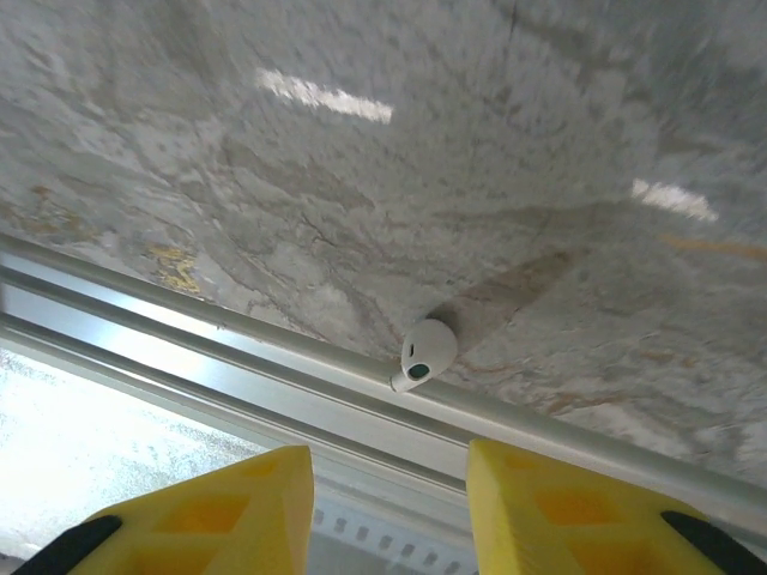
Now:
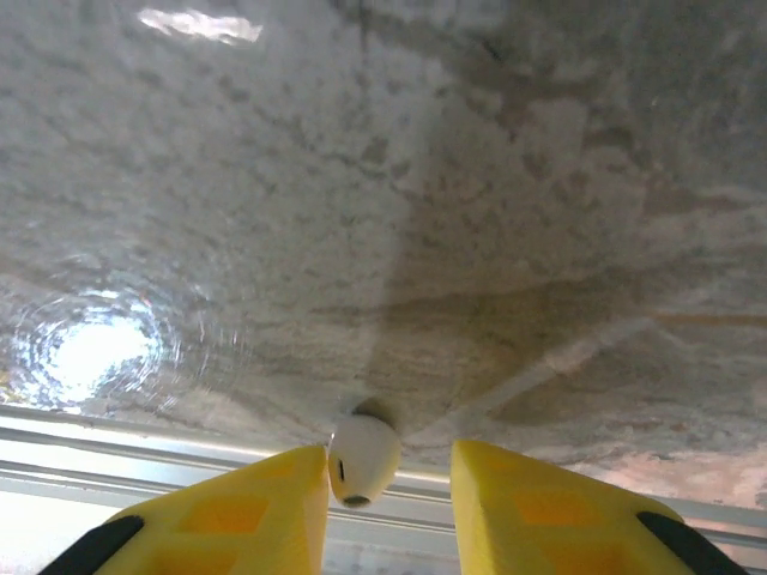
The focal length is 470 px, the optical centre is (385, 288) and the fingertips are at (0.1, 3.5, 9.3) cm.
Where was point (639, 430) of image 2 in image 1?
[655, 363]
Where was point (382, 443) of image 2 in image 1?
[444, 353]
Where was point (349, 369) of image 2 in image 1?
[444, 273]
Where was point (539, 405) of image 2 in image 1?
[579, 325]
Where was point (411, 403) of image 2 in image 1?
[482, 314]
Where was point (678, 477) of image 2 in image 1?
[689, 431]
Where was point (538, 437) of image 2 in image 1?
[574, 364]
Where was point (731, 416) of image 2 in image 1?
[729, 352]
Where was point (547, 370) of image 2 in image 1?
[587, 288]
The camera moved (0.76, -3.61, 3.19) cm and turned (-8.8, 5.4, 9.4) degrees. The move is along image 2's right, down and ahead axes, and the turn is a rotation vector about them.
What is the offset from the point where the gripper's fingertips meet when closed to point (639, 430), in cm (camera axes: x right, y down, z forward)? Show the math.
Match in image 1: (655, 363)
Lens distortion: small
With the camera's turn undone = (655, 363) rotated by (8.8, -5.4, -9.4) degrees = (600, 250)
Parallax in y = 250 - 430 = -180 px
Pixels from centre = 250 - 288 = -38 px
Depth = (focal length · move down - pixels from centre · move ahead) / parallax = (470 · (-3.61) - (-38) · 3.19) / (-180) = (-1696.7 - (-121.22)) / (-180) = -1575.48 / (-180) = 8.8 cm
Right of the camera = (x - centre x) · depth / focal length = (639 - 385) · 8.8 / 470 = 4.8 cm
Down from the camera = (y - centre y) · depth / focal length = (430 - 288) · 8.8 / 470 = 2.7 cm
From the fingertips = (right, down, depth) - fingertips = (4.8, 2.7, 8.8) - (0.1, 3.5, 9.3) = (4.7, -0.8, -0.5) cm
Would closing now pinch that exact spot? maybe
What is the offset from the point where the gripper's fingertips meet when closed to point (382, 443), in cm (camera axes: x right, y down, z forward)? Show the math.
Match in image 1: (444, 353)
Lens distortion: small
With the camera's turn undone = (444, 353) rotated by (8.8, -5.4, -9.4) degrees = (403, 274)
Parallax in y = 274 - 443 = -169 px
Pixels from centre = 274 - 288 = -14 px
Depth = (focal length · move down - pixels from centre · move ahead) / parallax = (470 · (-3.61) - (-14) · 3.19) / (-169) = (-1696.7 - (-44.66)) / (-169) = -1652.04 / (-169) = 9.8 cm
Right of the camera = (x - centre x) · depth / focal length = (382 - 385) · 9.8 / 470 = -0.1 cm
Down from the camera = (y - centre y) · depth / focal length = (443 - 288) · 9.8 / 470 = 3.2 cm
From the fingertips = (right, down, depth) - fingertips = (-0.1, 3.2, 9.8) - (0.1, 3.5, 9.3) = (-0.2, -0.3, 0.5) cm
Would closing now pinch that exact spot? maybe
